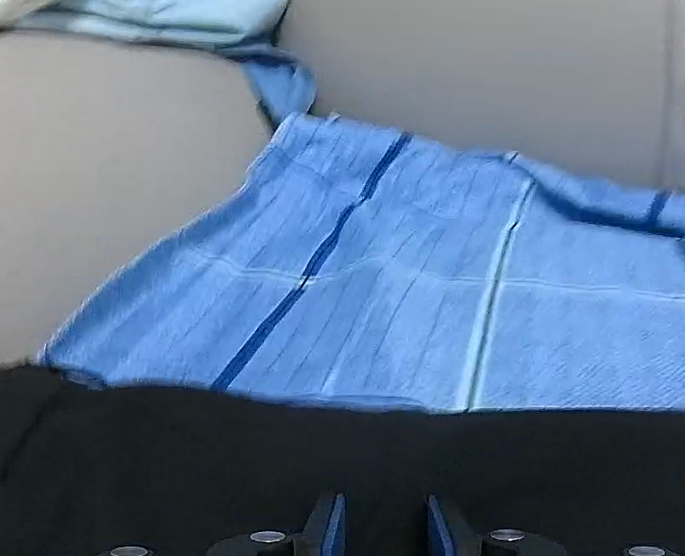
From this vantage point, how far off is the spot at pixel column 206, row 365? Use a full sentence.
Along the camera's viewing axis, the spot at pixel column 206, row 365 is 26.5 centimeters out.

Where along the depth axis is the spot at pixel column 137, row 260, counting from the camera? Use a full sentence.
The camera sees the spot at pixel column 137, row 260 at a depth of 30.5 centimeters.

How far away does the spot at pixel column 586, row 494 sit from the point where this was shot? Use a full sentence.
The z-distance from the camera to the spot at pixel column 586, row 494 is 14.6 centimeters.

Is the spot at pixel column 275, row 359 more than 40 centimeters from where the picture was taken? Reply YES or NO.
NO

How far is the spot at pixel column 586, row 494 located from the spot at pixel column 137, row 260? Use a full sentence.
The segment joining the spot at pixel column 586, row 494 and the spot at pixel column 137, row 260 has a length of 23.7 centimeters.

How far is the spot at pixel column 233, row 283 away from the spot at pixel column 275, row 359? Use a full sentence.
The distance of the spot at pixel column 233, row 283 from the spot at pixel column 275, row 359 is about 7.8 centimeters.

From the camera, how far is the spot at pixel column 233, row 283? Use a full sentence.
The spot at pixel column 233, row 283 lies at roughly 32.3 centimeters from the camera.

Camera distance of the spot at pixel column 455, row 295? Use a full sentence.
By my estimate, the spot at pixel column 455, row 295 is 28.2 centimeters from the camera.

